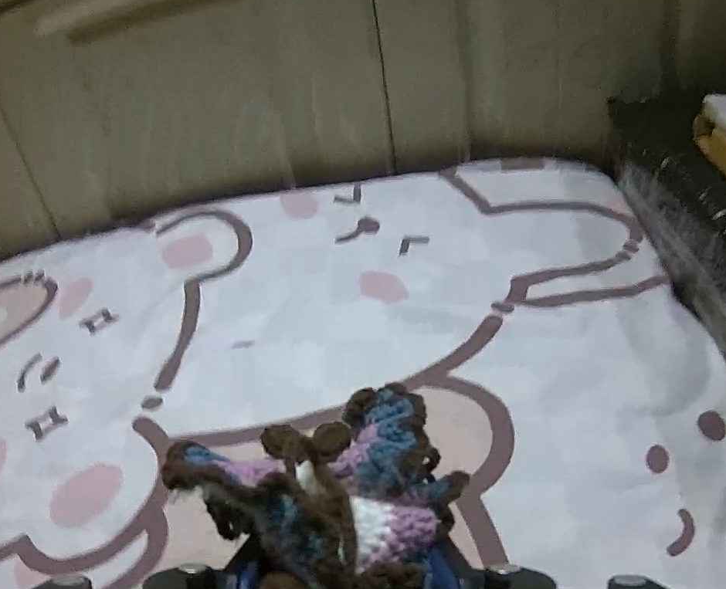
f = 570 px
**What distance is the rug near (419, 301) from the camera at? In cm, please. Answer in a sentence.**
I'd say 37.8 centimeters.

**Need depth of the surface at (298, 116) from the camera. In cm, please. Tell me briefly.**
About 49.0 centimeters from the camera.

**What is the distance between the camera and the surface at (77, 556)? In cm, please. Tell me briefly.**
About 25.3 centimeters from the camera.

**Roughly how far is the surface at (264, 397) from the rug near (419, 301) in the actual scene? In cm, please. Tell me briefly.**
Approximately 12.1 centimeters.

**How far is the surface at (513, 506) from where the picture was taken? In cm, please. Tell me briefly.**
Approximately 25.3 centimeters.

